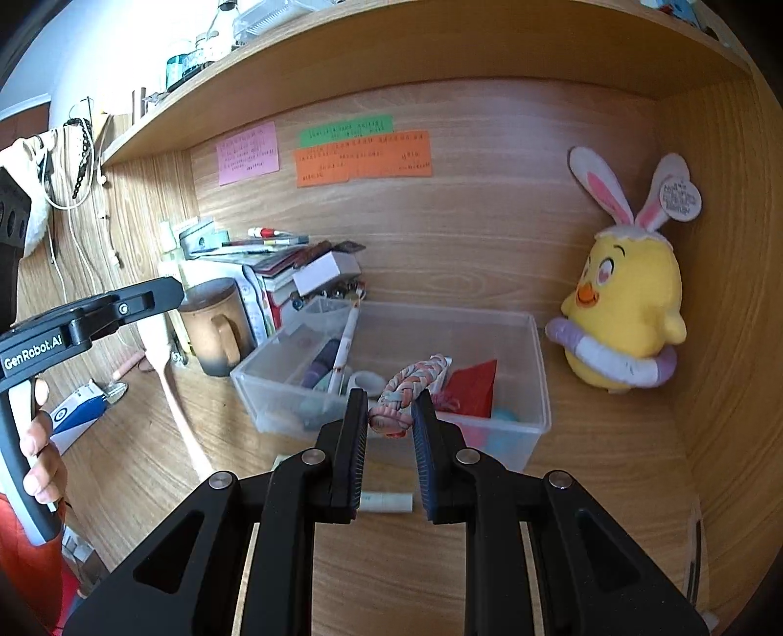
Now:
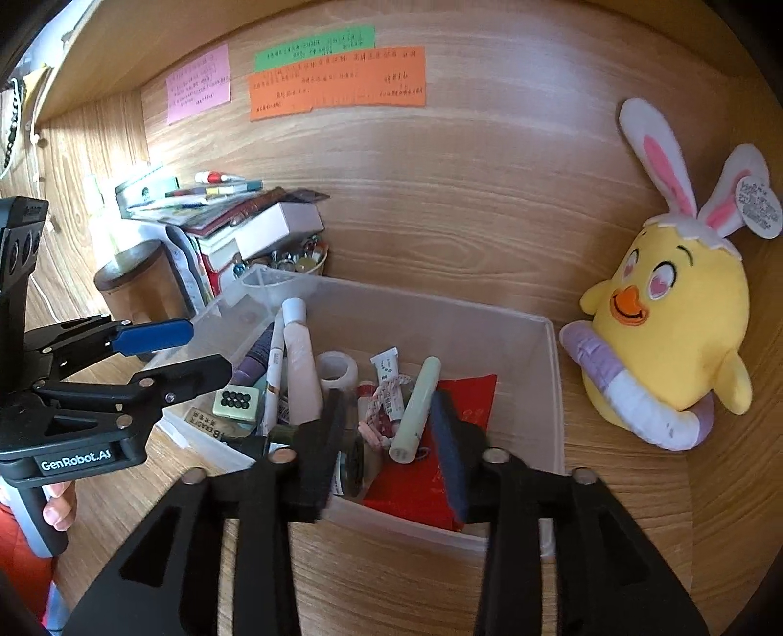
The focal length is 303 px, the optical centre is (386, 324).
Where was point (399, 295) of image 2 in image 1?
[426, 309]
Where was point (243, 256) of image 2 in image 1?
[301, 293]
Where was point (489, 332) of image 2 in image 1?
[490, 328]
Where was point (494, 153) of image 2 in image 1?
[483, 206]
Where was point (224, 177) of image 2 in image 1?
[276, 232]
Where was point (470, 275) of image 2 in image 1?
[475, 299]
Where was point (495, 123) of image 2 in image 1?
[481, 183]
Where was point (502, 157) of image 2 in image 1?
[488, 208]
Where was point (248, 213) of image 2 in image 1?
[306, 259]
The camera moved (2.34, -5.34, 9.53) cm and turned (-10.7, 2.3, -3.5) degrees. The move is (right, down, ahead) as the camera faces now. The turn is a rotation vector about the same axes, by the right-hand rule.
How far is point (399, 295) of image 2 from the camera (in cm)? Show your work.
Same point in image 1: (426, 309)
Lens distortion: small
With the camera's turn undone = (426, 309) rotated by (10.7, -2.3, 3.5) degrees = (417, 253)
Disparity in y = 253 - 295 = -42 px
Pixels from centre = 253 - 324 = -71 px
Depth = (focal length × move down - pixels from centre × move ahead) / disparity = (303 × (-5.34) - (-71) × 9.53) / (-42) = (-1618.02 - (-676.63)) / (-42) = -941.39 / (-42) = 22.4 cm
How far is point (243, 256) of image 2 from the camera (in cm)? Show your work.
Same point in image 1: (301, 293)
Lens distortion: too large to triangulate
Depth ≈ 29.5 cm
